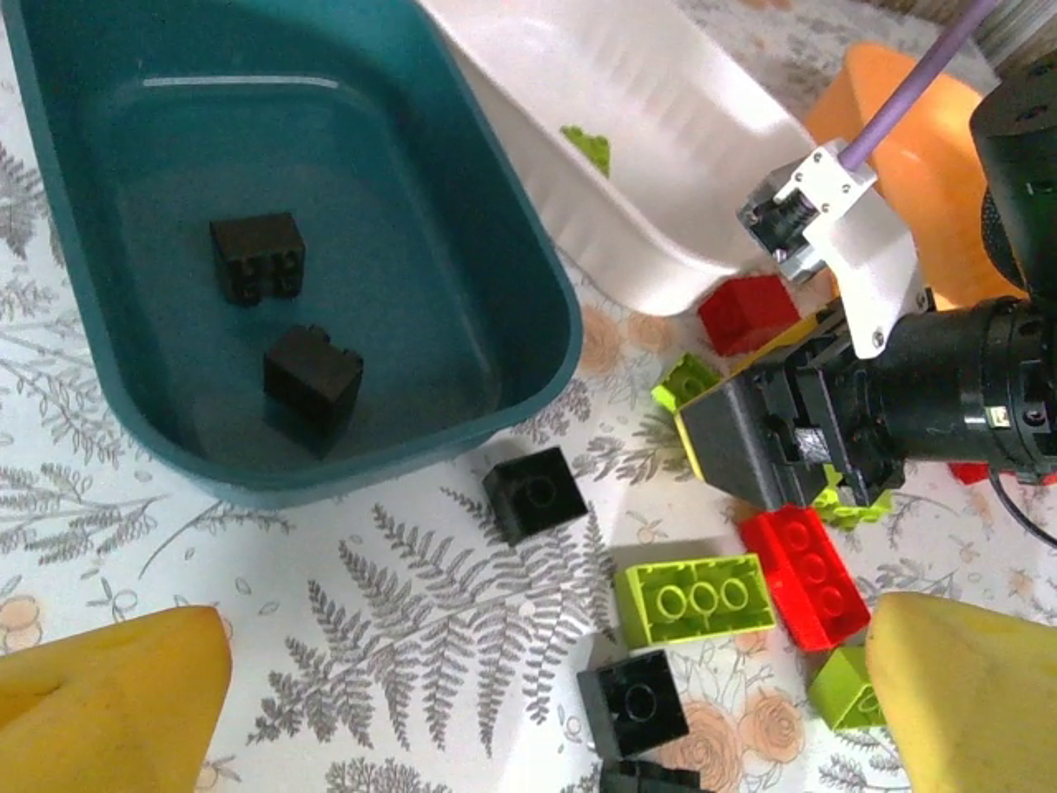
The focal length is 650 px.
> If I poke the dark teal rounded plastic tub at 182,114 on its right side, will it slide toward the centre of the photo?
No
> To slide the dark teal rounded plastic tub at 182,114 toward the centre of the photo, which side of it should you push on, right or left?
Left
